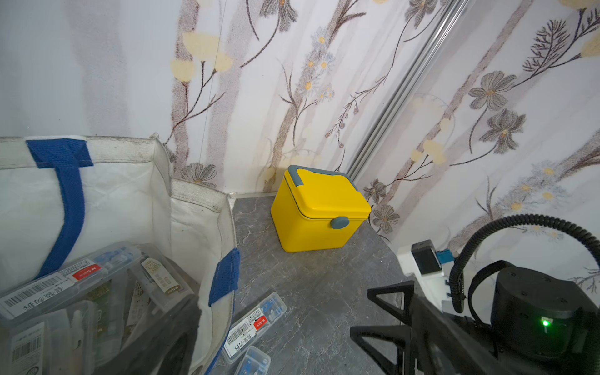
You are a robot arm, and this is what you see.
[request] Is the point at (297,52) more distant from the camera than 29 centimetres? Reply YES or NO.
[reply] YES
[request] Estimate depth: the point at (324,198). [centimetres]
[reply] 47.0 centimetres
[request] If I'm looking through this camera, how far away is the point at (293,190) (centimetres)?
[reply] 47.3 centimetres
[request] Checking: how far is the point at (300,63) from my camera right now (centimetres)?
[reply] 48.7 centimetres
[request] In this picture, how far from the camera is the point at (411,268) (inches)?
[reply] 10.0 inches
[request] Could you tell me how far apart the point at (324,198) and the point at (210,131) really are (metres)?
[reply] 0.289 metres
